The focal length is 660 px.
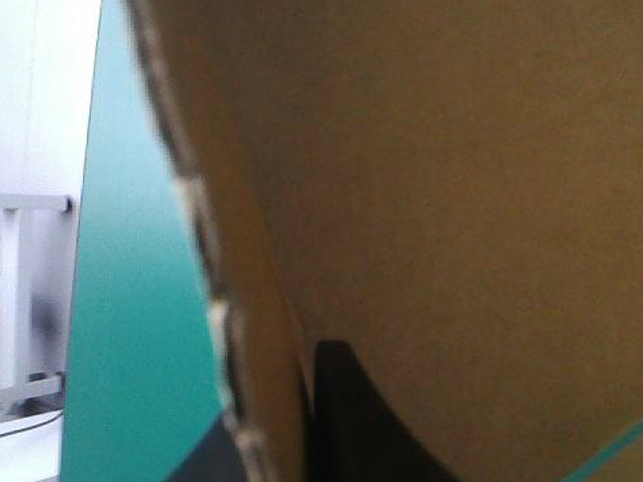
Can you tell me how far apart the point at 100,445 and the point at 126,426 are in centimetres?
4.4

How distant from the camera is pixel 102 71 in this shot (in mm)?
548

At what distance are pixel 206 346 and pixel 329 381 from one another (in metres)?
0.38

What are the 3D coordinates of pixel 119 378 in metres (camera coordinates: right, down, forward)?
(-0.164, 0.112, 0.539)

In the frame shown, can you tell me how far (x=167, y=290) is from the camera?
49.7 centimetres

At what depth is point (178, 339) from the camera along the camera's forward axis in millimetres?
489

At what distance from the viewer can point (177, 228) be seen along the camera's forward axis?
488 mm

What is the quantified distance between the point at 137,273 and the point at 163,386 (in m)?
0.09

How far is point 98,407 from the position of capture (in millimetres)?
558

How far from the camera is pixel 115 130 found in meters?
0.54

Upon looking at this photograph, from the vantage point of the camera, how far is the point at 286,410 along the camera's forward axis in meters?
0.10

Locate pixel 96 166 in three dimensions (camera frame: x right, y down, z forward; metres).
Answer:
(-0.191, -0.064, 0.556)

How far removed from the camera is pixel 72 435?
586 millimetres

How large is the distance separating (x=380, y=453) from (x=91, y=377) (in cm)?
53.3
